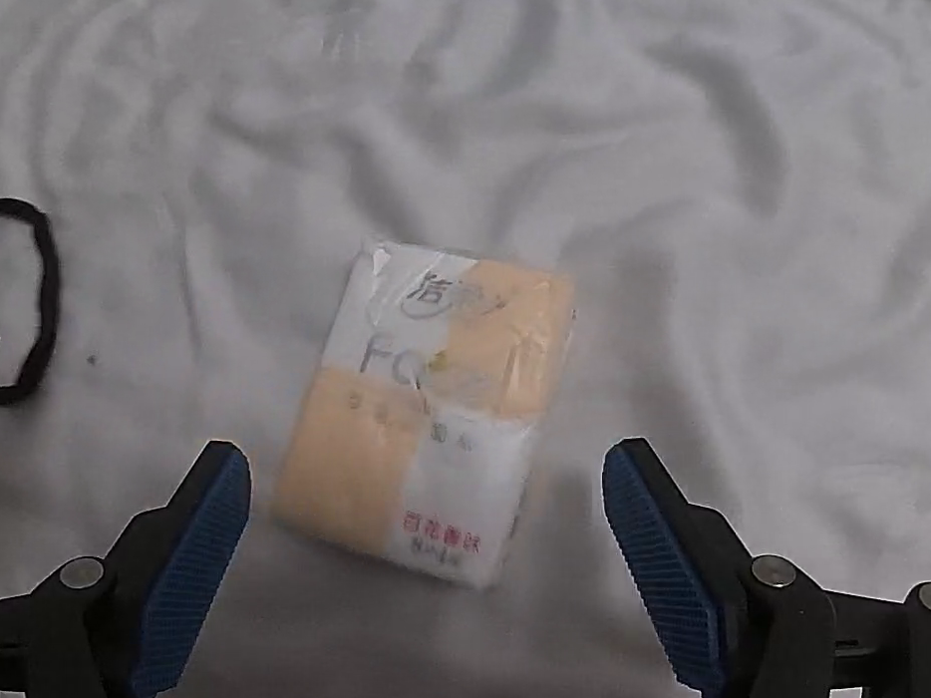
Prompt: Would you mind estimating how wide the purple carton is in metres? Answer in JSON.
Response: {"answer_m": null}

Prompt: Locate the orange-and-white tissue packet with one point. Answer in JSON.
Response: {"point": [430, 420]}

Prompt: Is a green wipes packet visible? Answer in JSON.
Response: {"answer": false}

